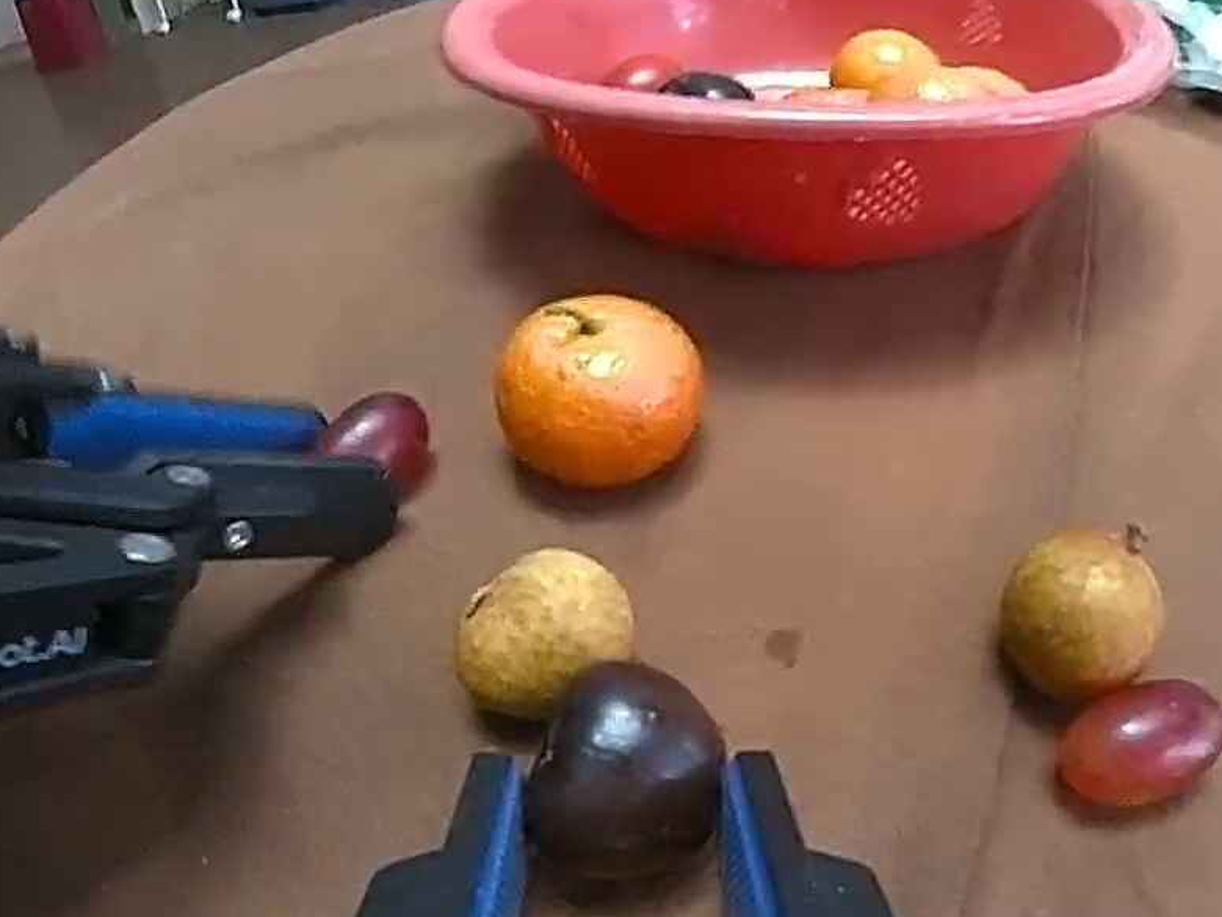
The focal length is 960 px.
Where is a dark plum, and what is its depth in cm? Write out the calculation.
Location: (624, 773)
Edge pixels: (595, 873), (667, 673)
Apparent size = sqrt((667 - 595)^2 + (873 - 673)^2) = 213 px
Actual size: about 2.8 cm
Distance = focal length * actual size / apparent size = 960 * 2.8 / 213 = 12.6 cm
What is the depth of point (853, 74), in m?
0.255
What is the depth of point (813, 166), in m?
0.183
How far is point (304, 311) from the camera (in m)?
0.247
